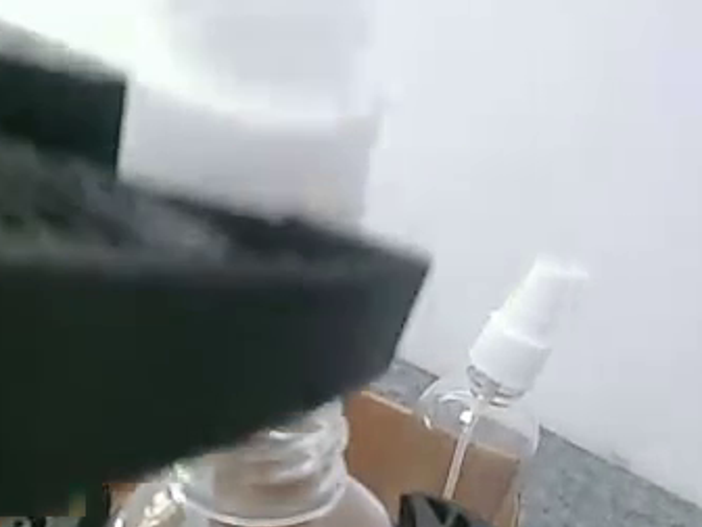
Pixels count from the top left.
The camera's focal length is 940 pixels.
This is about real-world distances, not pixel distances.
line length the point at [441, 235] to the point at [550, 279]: 20.6 centimeters
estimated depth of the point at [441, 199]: 49.8 centimeters
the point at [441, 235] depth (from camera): 50.5 centimeters
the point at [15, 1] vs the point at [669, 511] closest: The point at [669, 511]
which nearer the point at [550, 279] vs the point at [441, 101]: The point at [550, 279]
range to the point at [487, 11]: 45.7 centimeters
